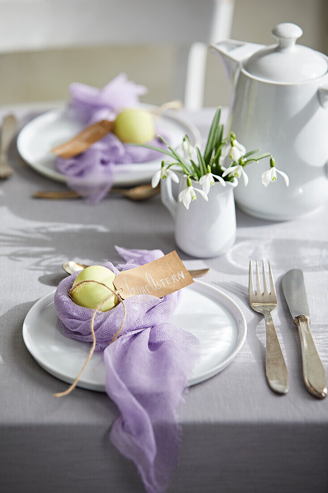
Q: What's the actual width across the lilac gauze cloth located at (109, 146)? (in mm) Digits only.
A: 157
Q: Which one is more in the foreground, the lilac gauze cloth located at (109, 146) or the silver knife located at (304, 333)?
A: silver knife
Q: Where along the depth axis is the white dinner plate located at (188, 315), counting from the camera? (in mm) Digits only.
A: 673
